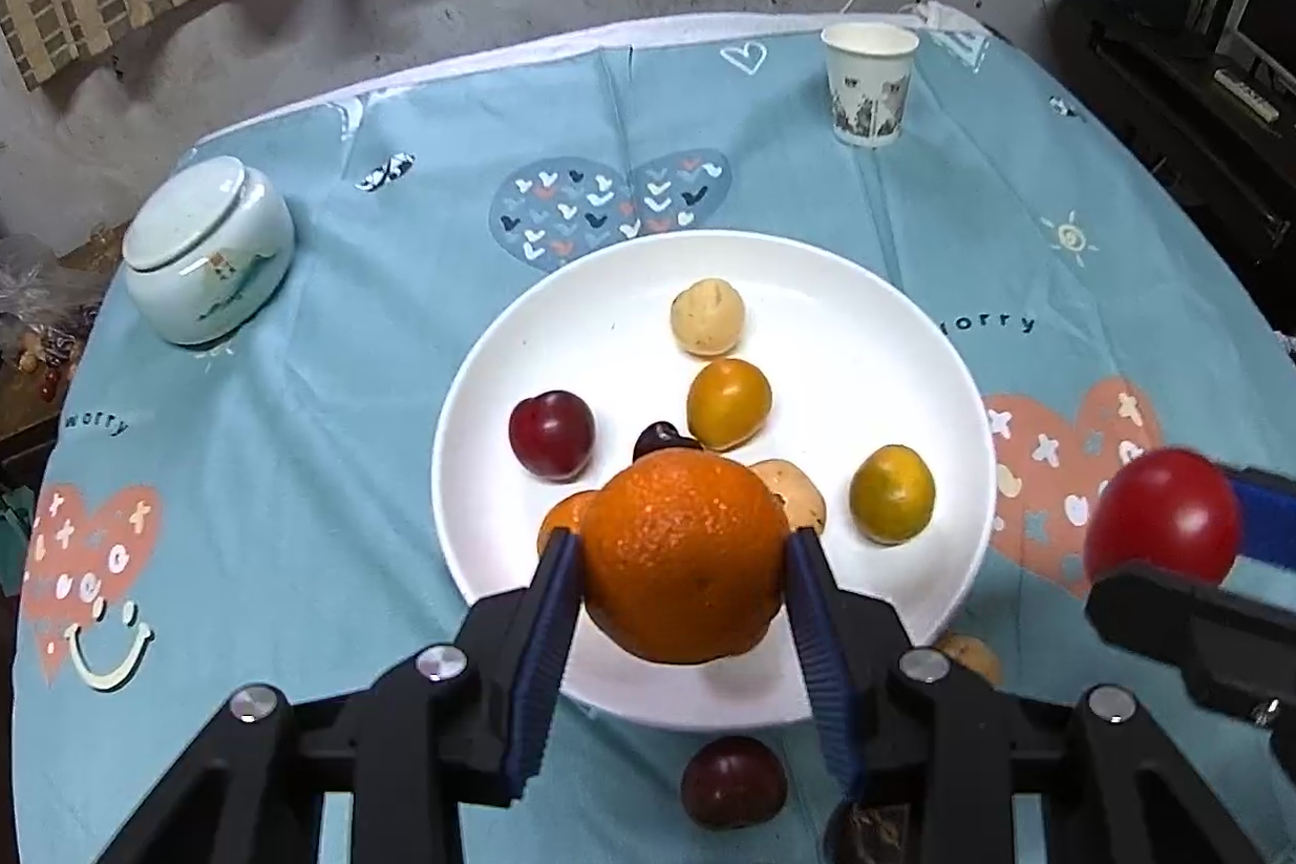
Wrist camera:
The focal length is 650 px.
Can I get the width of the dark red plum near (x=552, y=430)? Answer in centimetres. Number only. 3.9
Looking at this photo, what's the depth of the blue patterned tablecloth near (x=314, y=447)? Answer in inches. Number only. 12.1
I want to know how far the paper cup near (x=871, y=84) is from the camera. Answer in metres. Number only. 0.410
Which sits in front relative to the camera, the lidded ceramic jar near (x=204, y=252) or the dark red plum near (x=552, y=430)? dark red plum
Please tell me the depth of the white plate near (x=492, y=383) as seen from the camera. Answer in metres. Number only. 0.308
